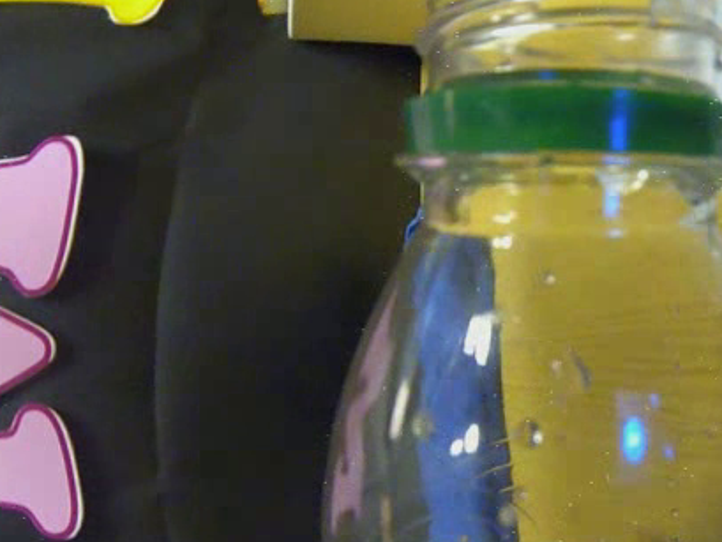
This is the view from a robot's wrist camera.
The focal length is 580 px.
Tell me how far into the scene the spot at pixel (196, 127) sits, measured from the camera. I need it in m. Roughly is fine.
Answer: 0.50 metres
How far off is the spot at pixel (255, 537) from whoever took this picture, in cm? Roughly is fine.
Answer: 42 centimetres
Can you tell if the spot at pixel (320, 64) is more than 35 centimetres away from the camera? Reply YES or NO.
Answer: YES
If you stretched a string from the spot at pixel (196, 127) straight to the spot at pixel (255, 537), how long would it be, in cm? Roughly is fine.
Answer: 40 centimetres
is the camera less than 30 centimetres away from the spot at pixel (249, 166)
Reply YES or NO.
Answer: NO
